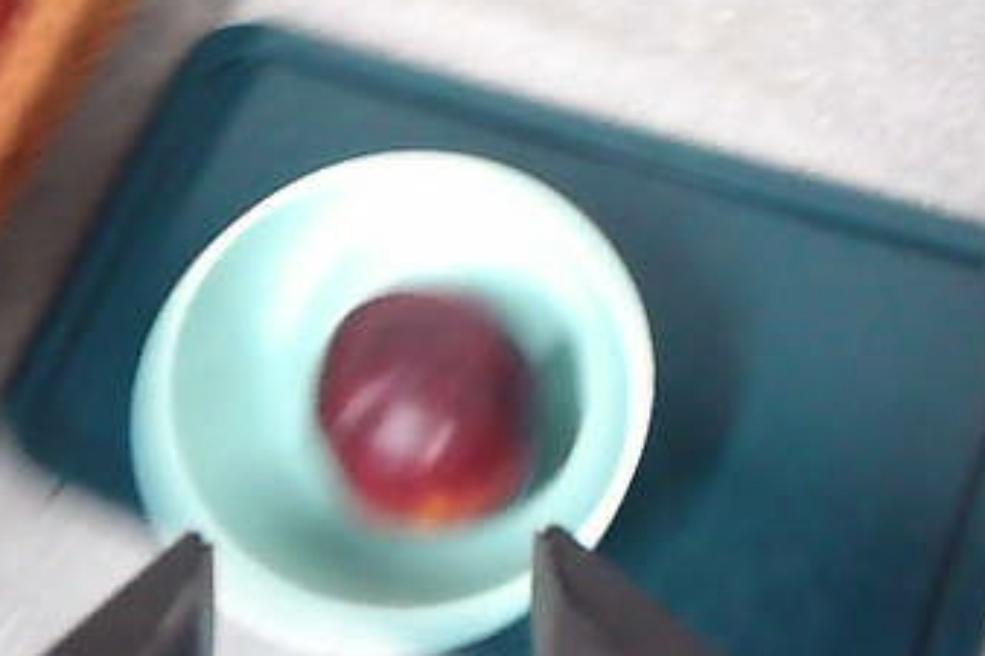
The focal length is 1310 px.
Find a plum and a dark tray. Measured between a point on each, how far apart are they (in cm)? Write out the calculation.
Plum: at (424, 409), depth ≈ 30.5 cm
Dark tray: at (872, 409), depth ≈ 33.8 cm
Offset across the image ≈ 11.6 cm
Depth offset = 33.8 − 30.5 = 3.3 cm
Straight-line distance = √(offset across the image² + depth offset²) = √(11.6² + 3.3²) = 12.1 cm
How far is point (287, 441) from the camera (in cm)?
35.3
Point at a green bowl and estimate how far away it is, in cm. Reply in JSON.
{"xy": [257, 558], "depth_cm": 31.3}
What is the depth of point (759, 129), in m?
0.378
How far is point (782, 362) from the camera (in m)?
0.348
